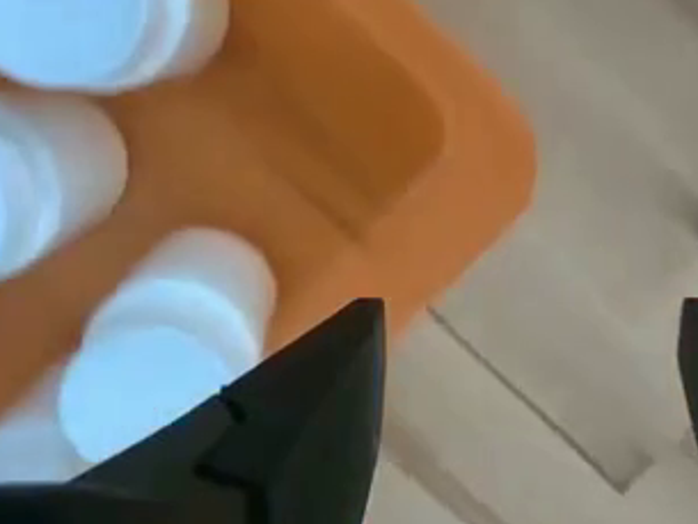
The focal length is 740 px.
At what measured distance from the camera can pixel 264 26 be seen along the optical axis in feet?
0.695

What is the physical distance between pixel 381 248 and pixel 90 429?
0.095 metres

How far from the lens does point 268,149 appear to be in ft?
0.725

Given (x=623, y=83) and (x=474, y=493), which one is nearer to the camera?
(x=623, y=83)

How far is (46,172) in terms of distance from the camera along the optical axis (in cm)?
16.8

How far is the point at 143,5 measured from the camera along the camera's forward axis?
0.144 metres

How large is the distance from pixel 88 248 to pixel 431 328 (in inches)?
4.07

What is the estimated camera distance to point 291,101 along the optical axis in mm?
217

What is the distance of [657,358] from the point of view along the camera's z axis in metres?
0.237

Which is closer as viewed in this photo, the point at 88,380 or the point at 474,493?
the point at 88,380

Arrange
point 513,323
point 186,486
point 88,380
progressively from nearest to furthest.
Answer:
point 186,486, point 88,380, point 513,323

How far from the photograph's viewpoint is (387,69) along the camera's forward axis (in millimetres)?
214

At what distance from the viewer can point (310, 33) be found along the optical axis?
0.212 meters

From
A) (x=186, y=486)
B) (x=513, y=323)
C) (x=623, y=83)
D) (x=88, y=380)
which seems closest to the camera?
(x=186, y=486)

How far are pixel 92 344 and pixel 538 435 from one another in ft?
0.482

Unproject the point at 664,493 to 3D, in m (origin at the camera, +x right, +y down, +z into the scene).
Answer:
(0.110, 0.081, 0.250)

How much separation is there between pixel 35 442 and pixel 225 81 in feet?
0.338

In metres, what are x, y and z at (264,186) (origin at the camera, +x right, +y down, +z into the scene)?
(-0.024, -0.022, 0.224)

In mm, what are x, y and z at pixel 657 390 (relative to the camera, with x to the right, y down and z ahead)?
(104, 44, 240)

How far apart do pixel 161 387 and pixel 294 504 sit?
96mm

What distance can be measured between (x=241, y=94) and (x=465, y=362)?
0.107 m

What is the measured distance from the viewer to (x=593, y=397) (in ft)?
0.790

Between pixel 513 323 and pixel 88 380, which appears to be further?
pixel 513 323
